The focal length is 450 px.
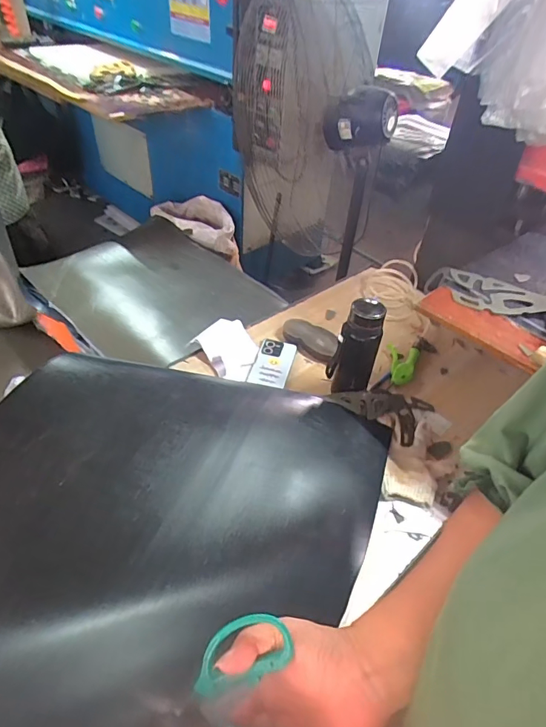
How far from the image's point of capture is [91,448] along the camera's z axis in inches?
25.66

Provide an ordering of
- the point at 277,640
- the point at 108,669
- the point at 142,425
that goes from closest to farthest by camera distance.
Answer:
the point at 277,640 < the point at 108,669 < the point at 142,425

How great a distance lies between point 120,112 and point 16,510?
165.5 cm

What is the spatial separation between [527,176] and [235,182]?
1.33 meters

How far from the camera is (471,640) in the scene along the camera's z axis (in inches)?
9.50

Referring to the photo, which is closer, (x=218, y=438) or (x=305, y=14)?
(x=218, y=438)

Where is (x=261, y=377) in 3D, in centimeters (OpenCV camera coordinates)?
(-2.4, 3.1, 98.3)

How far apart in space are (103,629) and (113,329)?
110.5cm

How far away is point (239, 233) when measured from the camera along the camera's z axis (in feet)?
7.32

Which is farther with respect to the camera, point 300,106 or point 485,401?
point 300,106

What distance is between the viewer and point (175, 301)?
5.092 ft

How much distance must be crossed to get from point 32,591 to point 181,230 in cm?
166.4

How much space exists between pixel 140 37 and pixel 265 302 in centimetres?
173.7

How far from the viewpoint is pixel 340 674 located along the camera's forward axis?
30.9cm

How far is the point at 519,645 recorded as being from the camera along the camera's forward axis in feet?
0.70

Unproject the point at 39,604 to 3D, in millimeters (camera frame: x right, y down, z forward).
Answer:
(-269, 278, 521)

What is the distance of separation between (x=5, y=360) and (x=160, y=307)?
741mm

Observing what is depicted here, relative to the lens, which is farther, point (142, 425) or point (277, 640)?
point (142, 425)

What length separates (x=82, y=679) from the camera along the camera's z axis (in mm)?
425

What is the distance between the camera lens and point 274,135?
158.2cm

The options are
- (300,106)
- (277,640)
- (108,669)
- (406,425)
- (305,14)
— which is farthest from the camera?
(305,14)

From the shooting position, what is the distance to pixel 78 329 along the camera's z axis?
1478 mm

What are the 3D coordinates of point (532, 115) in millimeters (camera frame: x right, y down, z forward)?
(482, -462, 841)
